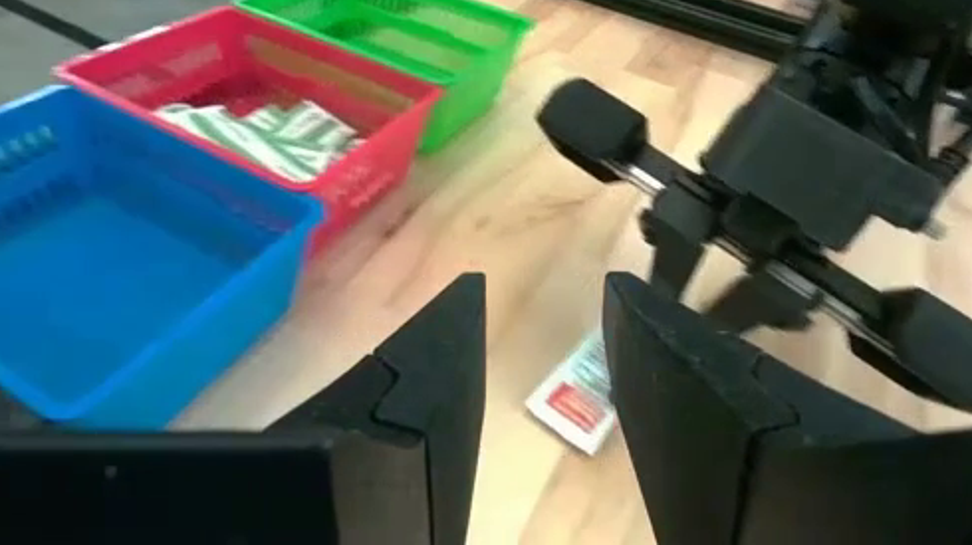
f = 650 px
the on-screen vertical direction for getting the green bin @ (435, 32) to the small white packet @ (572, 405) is down
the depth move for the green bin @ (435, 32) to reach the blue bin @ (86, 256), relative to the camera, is closer
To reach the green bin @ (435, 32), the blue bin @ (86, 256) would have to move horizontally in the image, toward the right.
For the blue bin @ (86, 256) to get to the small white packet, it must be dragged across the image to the right.
